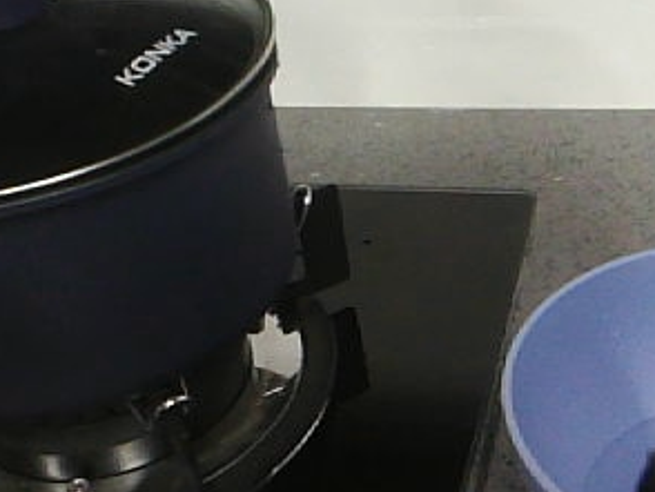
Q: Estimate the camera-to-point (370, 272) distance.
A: 51.3cm from the camera.
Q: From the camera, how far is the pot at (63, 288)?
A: About 33.1cm.
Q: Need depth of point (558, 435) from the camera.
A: I'd estimate 35.9cm.
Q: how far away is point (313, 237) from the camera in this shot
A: Somewhere near 46.6cm.
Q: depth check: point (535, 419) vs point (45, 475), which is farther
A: point (45, 475)
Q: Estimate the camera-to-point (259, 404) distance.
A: The camera is 43.3cm from point (259, 404).
